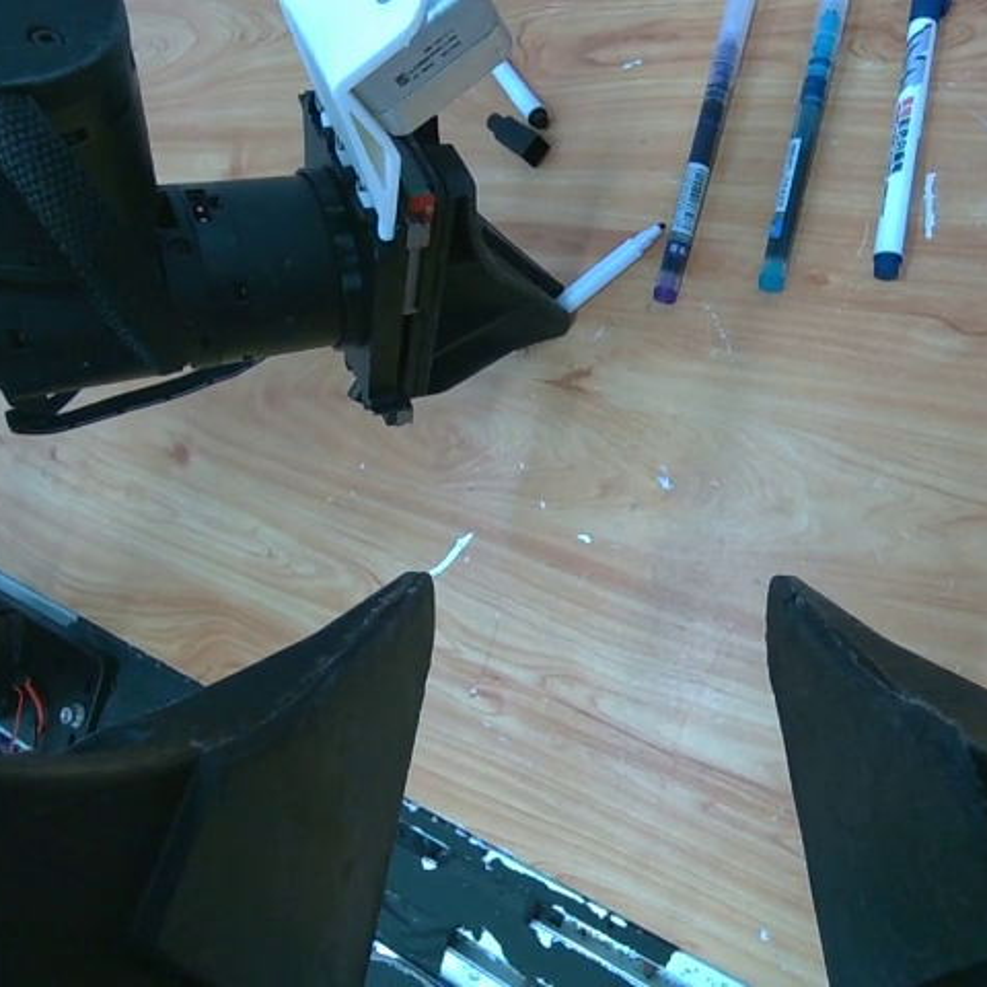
The sideways direction that takes the gripper toward the white pen at (626,256) is right.
Between the teal pen at (782,231) and the black cap at (525,142), the object the gripper's fingertips would have to travel farther to reach is the black cap.
